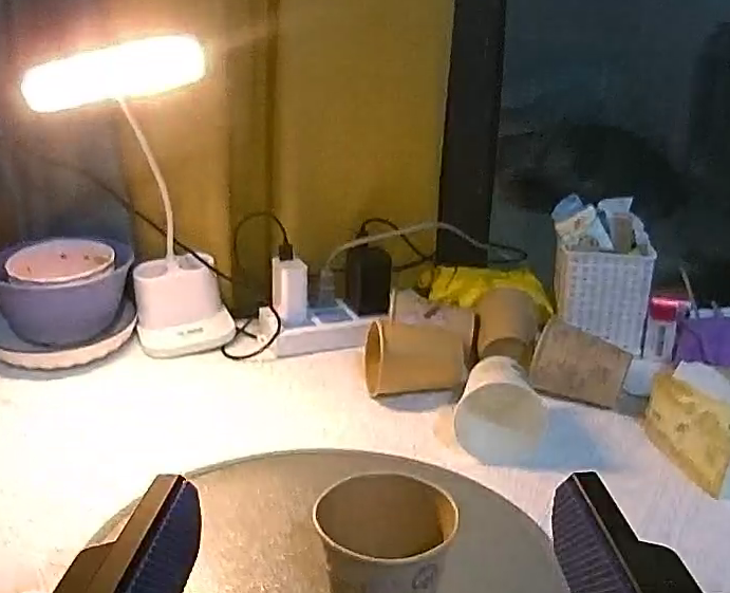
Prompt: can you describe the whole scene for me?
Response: a pale table is lit by a glowing lamp on the left, next to some stacked bowls and a power strip with chargers plugged in. several paper cups lie tipped over near a white basket full of small items, with a yellow pack on the right. in front, one cup stands upright on a round mat between two dark gripper fingers.

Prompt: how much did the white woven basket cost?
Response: i can't tell its price from a photo.

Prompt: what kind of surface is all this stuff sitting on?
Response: it's on a white or pale tabletop.

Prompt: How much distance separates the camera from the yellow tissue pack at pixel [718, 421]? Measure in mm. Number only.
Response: 436

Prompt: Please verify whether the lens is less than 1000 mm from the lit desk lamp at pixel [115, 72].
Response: Yep.

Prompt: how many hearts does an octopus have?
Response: an octopus has three hearts.

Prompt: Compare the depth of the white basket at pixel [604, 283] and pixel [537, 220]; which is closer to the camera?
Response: white basket at pixel [604, 283]

